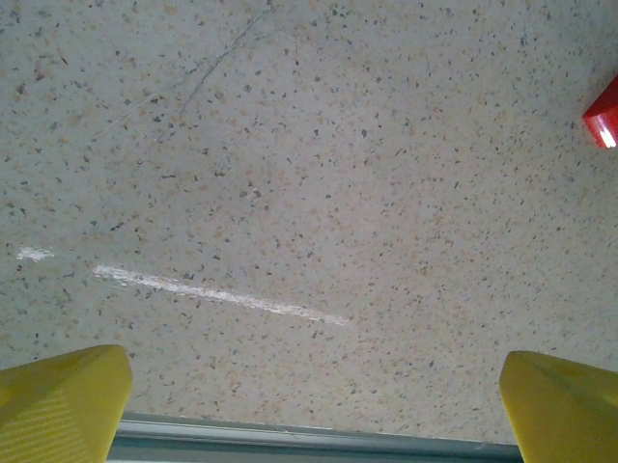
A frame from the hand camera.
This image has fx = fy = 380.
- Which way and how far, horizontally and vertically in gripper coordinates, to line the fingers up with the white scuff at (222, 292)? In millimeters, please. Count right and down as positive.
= -51, 52
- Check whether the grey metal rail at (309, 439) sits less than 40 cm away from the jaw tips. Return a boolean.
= true
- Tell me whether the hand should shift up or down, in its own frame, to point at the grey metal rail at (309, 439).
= down
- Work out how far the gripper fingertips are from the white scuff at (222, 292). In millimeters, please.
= 124
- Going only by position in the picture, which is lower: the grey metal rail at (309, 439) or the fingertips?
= the grey metal rail at (309, 439)
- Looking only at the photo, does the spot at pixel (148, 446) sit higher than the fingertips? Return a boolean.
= false
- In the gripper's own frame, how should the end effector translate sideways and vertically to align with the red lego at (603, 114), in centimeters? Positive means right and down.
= 19, -3
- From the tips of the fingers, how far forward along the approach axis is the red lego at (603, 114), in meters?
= 0.19
